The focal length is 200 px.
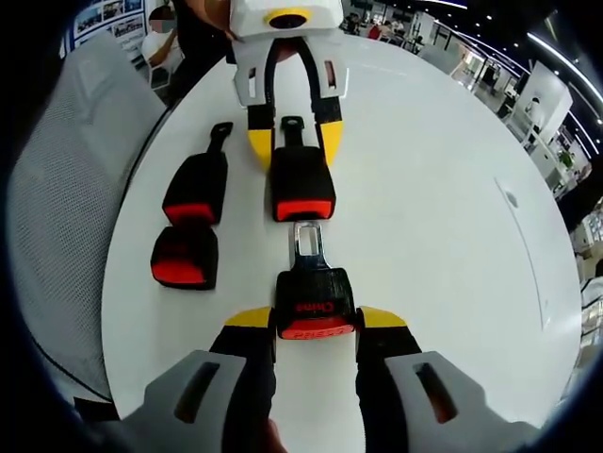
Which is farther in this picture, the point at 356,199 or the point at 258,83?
the point at 356,199

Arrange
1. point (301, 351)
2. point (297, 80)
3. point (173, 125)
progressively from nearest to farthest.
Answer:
1. point (301, 351)
2. point (173, 125)
3. point (297, 80)

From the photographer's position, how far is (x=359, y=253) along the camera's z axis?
0.546ft

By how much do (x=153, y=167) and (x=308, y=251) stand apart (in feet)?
0.732

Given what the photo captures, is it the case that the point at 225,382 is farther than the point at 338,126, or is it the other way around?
the point at 338,126

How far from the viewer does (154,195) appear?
0.564 ft

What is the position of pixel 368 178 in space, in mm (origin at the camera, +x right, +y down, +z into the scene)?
(66, -51, 206)

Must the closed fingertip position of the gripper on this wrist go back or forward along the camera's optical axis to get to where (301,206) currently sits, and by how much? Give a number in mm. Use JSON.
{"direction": "forward", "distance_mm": 24}

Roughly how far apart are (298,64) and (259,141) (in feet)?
1.151

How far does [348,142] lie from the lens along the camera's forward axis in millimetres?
228

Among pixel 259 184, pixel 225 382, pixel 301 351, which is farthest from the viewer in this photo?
pixel 259 184

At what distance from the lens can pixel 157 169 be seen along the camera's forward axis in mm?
190

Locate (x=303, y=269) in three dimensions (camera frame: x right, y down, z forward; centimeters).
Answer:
(-0.3, 3.0, 13.7)

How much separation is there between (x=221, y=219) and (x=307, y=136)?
5.37 inches

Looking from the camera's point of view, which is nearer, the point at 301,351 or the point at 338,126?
the point at 301,351

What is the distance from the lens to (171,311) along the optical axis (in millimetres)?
123

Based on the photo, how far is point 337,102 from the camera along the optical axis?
14.5 centimetres

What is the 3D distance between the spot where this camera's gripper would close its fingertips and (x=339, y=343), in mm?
32

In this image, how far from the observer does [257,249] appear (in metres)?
0.159

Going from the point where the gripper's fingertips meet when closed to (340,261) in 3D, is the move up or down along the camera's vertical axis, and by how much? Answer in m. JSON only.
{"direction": "up", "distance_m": 0.032}

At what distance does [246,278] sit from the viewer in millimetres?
147

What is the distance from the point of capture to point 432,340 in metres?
0.132

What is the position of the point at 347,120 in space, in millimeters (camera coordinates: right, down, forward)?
(55, -148, 249)

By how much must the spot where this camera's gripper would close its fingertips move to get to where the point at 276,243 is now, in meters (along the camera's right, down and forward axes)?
(-0.030, -0.048, 0.038)

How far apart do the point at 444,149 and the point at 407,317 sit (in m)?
0.264

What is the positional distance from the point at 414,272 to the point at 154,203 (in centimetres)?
27.1

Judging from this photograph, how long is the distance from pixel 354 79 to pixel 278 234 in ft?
1.221
